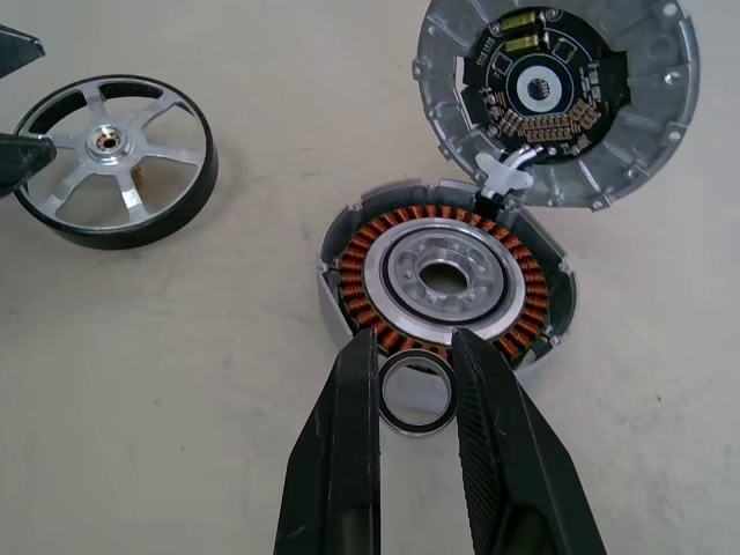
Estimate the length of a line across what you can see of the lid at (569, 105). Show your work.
Actual span ≈ 8.7 cm
Edge pixels: (424, 105), (695, 105)
Span in the image = 695 − 424 = 271 px
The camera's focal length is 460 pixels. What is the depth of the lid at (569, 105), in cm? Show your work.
Depth = focal length × actual span / span in the image = 460 × 8.7 / 271 = 14.8 cm
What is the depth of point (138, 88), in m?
0.21
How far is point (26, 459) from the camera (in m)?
0.13
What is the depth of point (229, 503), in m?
0.13
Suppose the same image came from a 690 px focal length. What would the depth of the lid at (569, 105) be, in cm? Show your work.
Depth = focal length × actual span / span in the image = 690 × 8.7 / 271 = 22.2 cm
